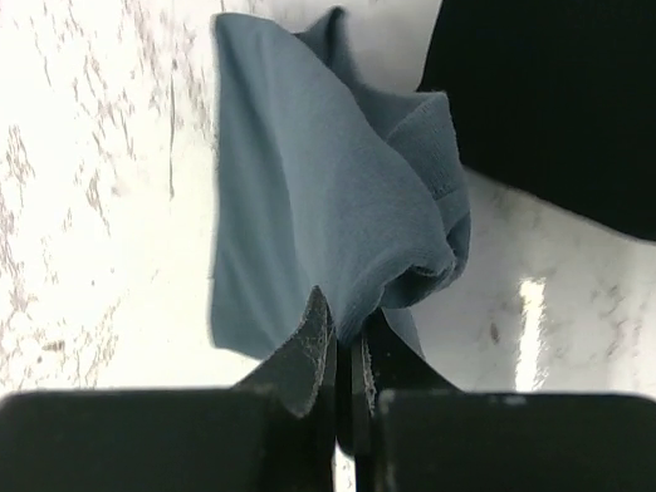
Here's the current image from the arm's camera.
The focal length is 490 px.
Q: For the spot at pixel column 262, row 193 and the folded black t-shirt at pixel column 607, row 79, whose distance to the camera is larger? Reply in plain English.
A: The spot at pixel column 262, row 193 is deeper.
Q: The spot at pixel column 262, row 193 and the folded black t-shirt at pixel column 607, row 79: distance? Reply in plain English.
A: Approximately 0.208 meters.
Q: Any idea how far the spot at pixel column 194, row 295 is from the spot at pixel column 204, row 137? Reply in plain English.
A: It comes to 0.117 meters.
